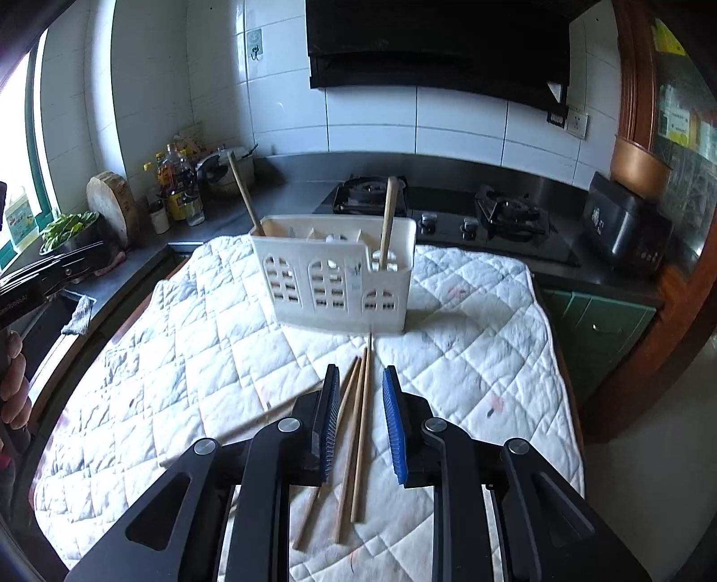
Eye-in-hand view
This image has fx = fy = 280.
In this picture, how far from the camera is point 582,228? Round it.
71 cm
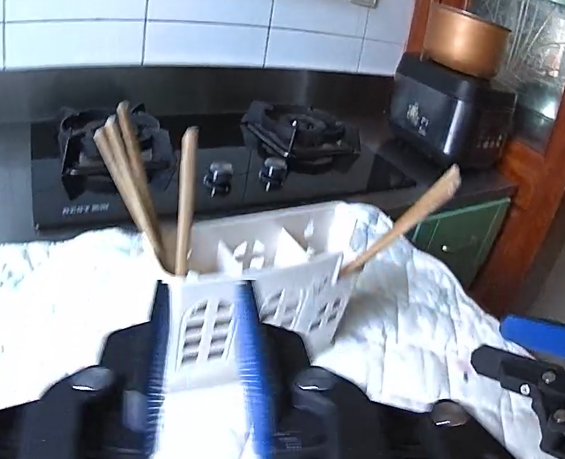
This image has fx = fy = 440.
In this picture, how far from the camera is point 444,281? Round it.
58 cm
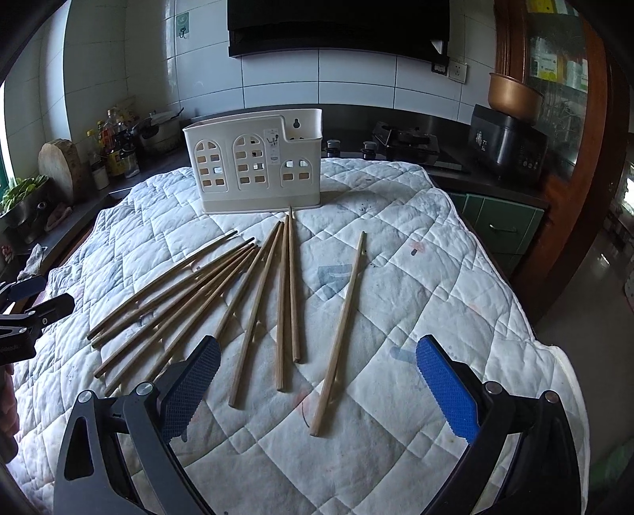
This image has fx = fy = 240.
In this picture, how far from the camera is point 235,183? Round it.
32 cm
